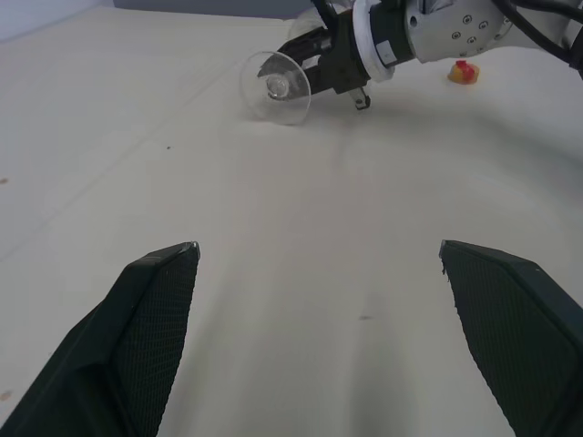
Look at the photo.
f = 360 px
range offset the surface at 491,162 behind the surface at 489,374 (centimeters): 21.0
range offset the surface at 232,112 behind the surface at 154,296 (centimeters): 28.0
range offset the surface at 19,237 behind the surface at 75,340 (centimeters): 17.5
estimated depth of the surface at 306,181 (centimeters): 27.3
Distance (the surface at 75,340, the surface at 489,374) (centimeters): 8.5
